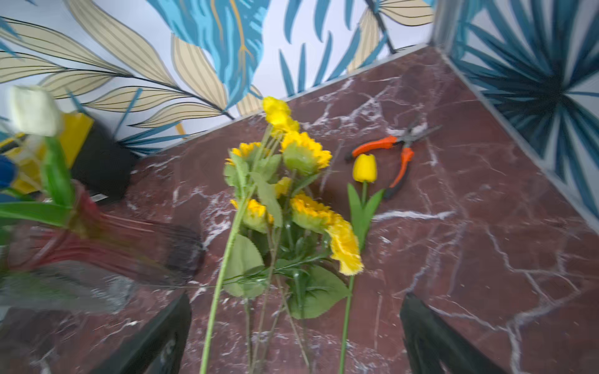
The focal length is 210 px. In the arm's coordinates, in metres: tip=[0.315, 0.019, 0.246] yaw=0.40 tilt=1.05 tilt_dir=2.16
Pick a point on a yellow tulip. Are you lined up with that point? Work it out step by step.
Yellow tulip: at (364, 168)
Going straight down, the gripper lands at: (348, 319)
Offset right in the picture ≈ 0.054 m
Offset up in the picture ≈ 0.197 m
Picture right, in the arm's axes = (cos(yaw), sin(yaw)) = (cos(0.40), sin(0.40)) = (0.921, 0.389)
Picture up, in the arm's axes = (-sin(yaw), cos(yaw)) = (-0.389, 0.921)
Move = offset right × picture right + offset up × picture up = 0.054 × (0.921, 0.389) + 0.197 × (-0.389, 0.921) = (-0.027, 0.202) m
Goal = tip + move = (0.315, 0.019) + (-0.027, 0.202) = (0.288, 0.221) m
Length of the move = √((-0.027)² + 0.202²) = 0.204 m
Lined up (within 0.02 m)? 0.204 ≥ 0.02, so no
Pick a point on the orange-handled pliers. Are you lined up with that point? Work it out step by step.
Orange-handled pliers: at (407, 155)
Going straight down, the gripper lands at: (348, 319)
Offset right in the picture ≈ 0.125 m
Offset up in the picture ≈ 0.213 m
Picture right, in the arm's axes = (cos(yaw), sin(yaw)) = (cos(0.40), sin(0.40)) = (0.921, 0.389)
Picture up, in the arm's axes = (-sin(yaw), cos(yaw)) = (-0.389, 0.921)
Move = offset right × picture right + offset up × picture up = 0.125 × (0.921, 0.389) + 0.213 × (-0.389, 0.921) = (0.032, 0.245) m
Goal = tip + move = (0.315, 0.019) + (0.032, 0.245) = (0.347, 0.264) m
Length of the move = √(0.032² + 0.245²) = 0.247 m
Lined up (within 0.02 m)? 0.247 ≥ 0.02, so no
